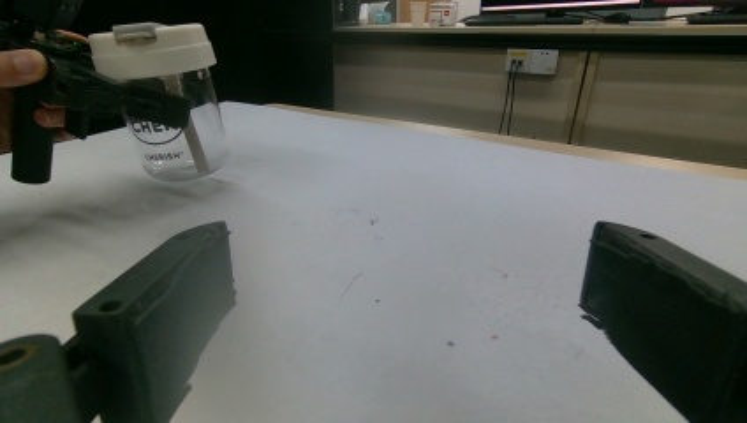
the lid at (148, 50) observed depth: 26.7 cm
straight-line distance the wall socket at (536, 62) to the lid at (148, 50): 139.3 cm
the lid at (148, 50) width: 3.4 cm
